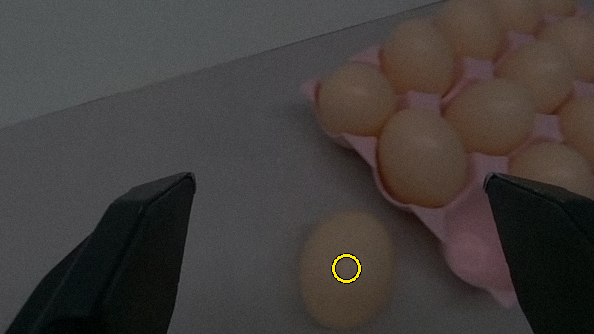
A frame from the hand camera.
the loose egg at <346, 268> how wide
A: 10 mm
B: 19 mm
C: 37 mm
C: 37 mm
